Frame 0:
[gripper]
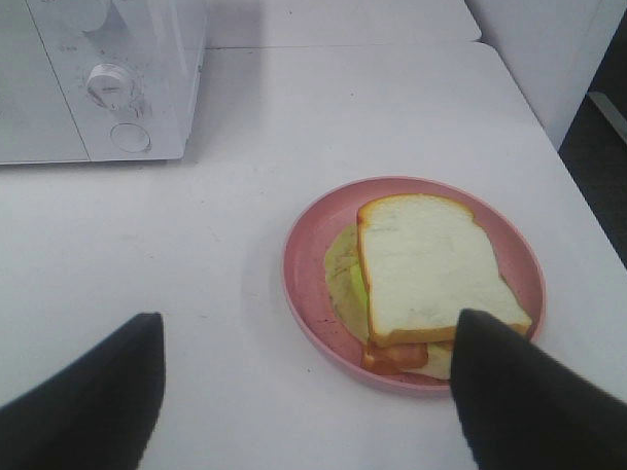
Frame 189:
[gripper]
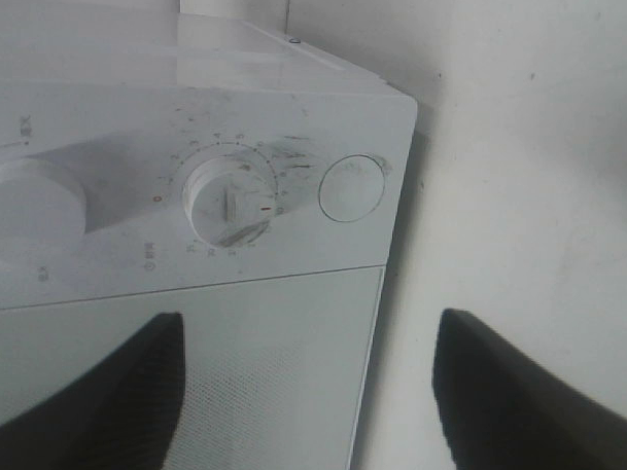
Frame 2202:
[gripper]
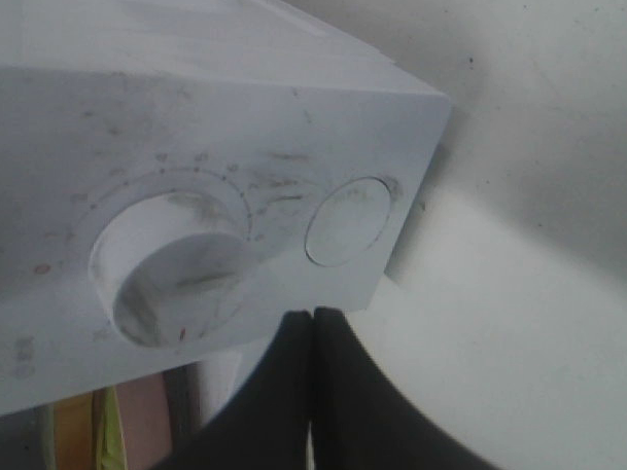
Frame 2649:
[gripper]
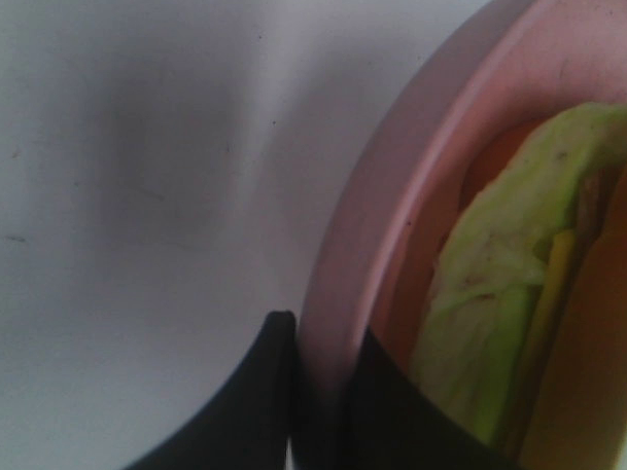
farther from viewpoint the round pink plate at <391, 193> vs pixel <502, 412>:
Pixel <502, 412>.
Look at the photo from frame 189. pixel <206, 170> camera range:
209 millimetres.
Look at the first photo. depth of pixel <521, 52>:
635 millimetres.
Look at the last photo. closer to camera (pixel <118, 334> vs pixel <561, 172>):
Pixel <561, 172>.
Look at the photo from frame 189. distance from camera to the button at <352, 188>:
248 millimetres.
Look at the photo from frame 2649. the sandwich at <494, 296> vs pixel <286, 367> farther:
The sandwich at <494, 296>.
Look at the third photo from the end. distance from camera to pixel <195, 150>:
210 millimetres.
